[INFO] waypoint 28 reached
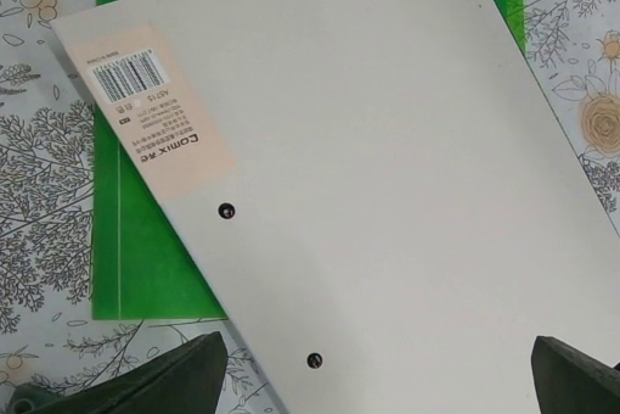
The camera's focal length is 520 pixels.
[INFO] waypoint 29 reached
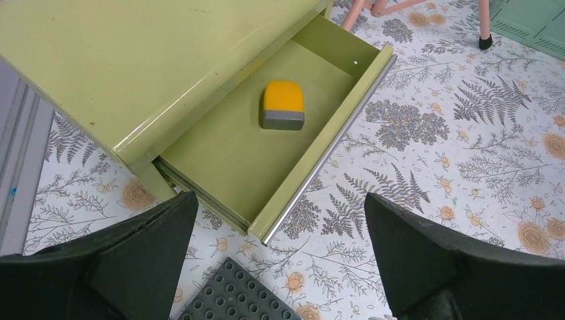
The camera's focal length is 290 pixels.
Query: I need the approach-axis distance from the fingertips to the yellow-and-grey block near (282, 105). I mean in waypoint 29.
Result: 15.8 cm.
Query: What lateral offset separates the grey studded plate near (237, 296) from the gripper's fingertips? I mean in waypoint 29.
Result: Left 4.7 cm.
